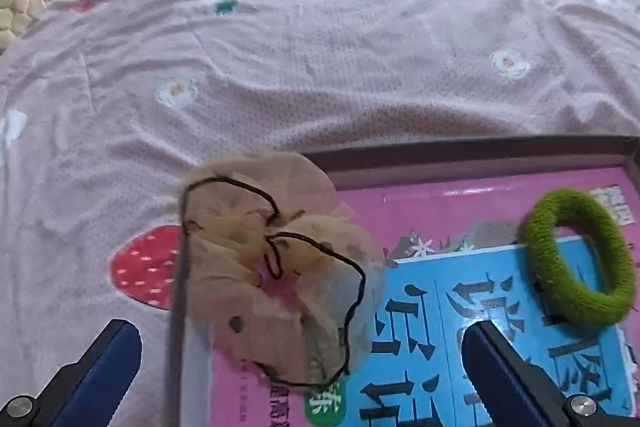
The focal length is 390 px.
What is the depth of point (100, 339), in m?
0.095
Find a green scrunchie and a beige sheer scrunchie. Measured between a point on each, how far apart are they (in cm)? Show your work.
Green scrunchie: pixel (571, 207), depth ≈ 18.4 cm
Beige sheer scrunchie: pixel (284, 278), depth ≈ 16.8 cm
Offset in the image plane ≈ 16.6 cm
Depth offset = 18.4 − 16.8 = 1.6 cm
Distance = √(offset in the image plane² + depth offset²) = √(16.6² + 1.6²) = 16.7 cm
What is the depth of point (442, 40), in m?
0.288
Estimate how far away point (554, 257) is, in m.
0.167
